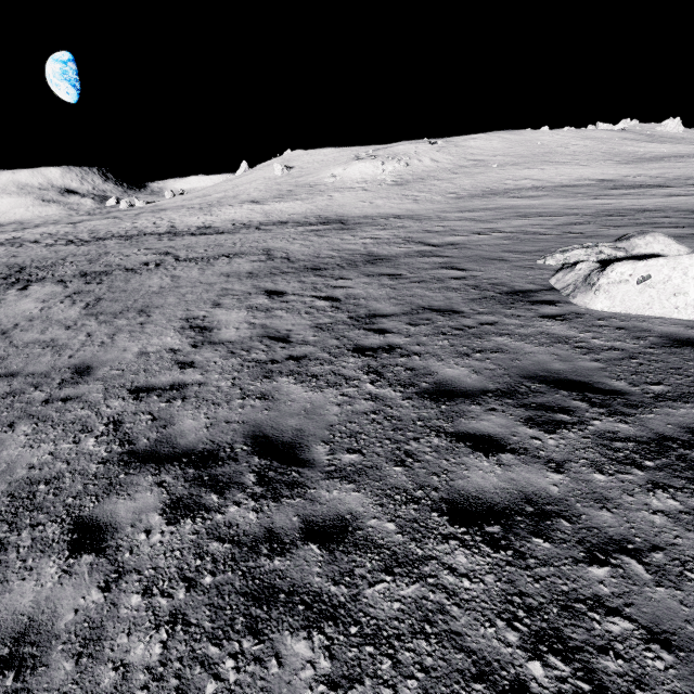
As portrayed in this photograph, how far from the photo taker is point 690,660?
6.39 ft

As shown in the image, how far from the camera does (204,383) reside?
20.6 ft

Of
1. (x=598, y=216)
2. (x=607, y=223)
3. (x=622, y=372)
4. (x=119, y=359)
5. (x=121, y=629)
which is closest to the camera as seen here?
(x=121, y=629)

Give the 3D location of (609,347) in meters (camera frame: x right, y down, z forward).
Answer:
(4.40, 0.01, 5.80)

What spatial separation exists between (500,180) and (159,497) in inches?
1812

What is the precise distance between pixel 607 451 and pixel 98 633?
4.69m

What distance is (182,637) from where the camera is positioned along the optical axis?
240cm

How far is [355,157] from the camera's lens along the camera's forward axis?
2243 inches

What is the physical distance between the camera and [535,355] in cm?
586

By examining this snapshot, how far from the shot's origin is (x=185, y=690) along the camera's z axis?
83.4 inches

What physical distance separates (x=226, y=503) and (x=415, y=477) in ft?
6.39

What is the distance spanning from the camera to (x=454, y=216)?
83.0ft

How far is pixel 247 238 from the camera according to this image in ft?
81.3

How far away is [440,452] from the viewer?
3.85m

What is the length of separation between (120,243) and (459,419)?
33116 millimetres

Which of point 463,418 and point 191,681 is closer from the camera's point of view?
point 191,681

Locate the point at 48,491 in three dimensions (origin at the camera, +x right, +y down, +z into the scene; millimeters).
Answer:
(-3491, 1692, 4055)

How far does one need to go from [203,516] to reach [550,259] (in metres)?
12.6

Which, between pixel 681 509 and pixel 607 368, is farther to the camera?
pixel 607 368

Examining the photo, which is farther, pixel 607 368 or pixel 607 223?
pixel 607 223

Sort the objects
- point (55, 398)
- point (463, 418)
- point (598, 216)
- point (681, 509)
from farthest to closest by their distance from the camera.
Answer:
point (598, 216) > point (55, 398) > point (463, 418) > point (681, 509)

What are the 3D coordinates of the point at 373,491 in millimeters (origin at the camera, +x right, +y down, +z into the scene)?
(262, 1428, 3424)

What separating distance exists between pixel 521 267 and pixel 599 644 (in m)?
11.3
